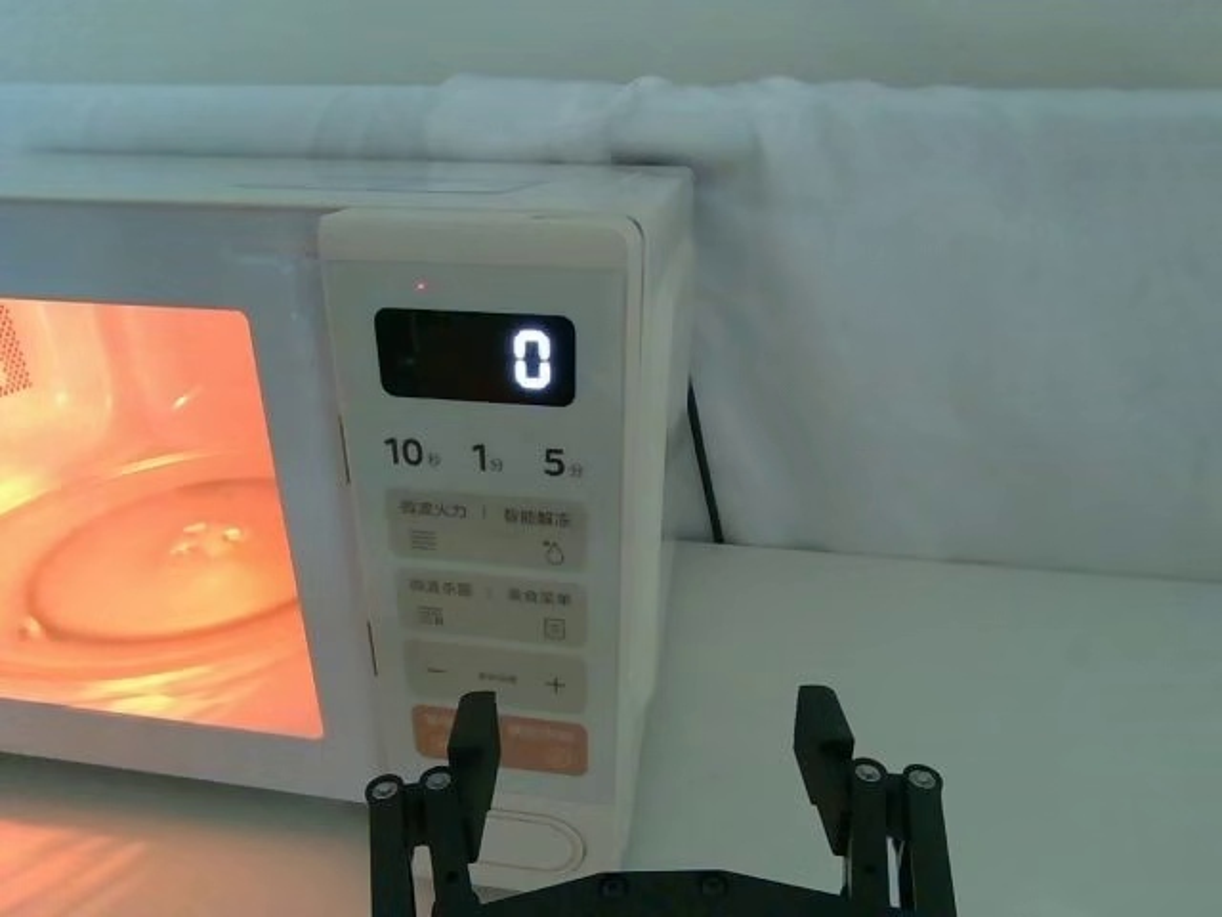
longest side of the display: 2.0 inches
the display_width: 0.9 inches
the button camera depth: 10.2 inches
